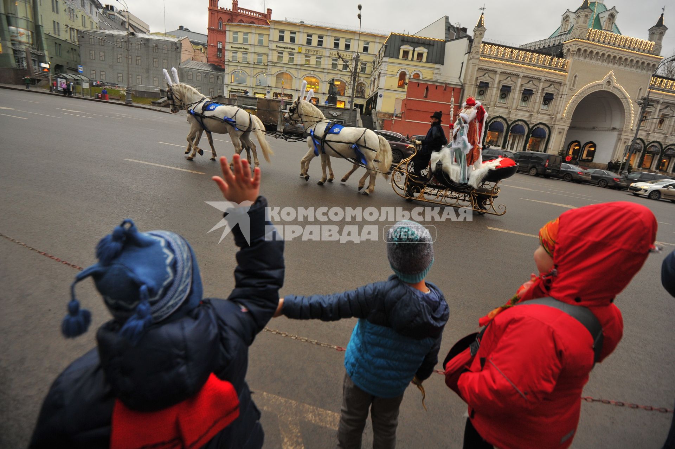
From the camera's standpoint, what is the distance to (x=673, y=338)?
12.6 ft

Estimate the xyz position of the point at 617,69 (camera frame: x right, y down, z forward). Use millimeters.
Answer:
(29020, -16051, 34844)

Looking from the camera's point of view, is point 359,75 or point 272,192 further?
point 359,75

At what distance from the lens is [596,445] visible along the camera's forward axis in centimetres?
236

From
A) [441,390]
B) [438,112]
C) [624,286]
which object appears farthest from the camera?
[438,112]

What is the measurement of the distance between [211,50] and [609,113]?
2628 inches

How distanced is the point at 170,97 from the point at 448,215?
8.66 metres

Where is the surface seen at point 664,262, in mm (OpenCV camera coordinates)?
(2019, 234, 2072)

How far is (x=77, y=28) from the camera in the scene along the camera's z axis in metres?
54.4

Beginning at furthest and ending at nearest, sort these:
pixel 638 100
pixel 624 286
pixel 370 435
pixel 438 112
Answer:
pixel 638 100, pixel 438 112, pixel 370 435, pixel 624 286

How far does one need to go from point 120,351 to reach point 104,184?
275 inches

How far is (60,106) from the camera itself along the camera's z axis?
66.5ft

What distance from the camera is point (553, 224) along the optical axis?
1.60m

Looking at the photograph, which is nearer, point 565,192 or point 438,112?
point 438,112

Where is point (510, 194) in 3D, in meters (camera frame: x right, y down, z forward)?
(6.22, -1.09, 12.07)

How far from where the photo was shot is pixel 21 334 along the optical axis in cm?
267

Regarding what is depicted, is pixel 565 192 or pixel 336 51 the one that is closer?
pixel 565 192

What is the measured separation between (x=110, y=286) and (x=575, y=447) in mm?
3021

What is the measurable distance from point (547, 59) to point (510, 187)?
29798 mm

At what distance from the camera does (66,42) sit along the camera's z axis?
51094mm

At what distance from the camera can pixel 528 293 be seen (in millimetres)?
1704

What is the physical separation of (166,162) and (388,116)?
32190mm

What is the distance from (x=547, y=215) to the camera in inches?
356
